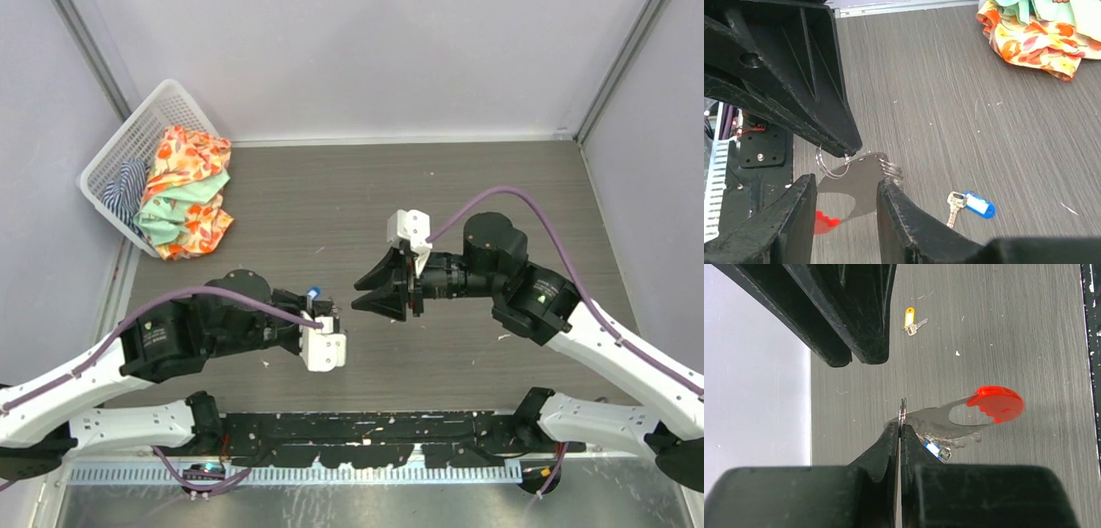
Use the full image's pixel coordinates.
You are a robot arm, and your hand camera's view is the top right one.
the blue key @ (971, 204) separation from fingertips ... 366 mm
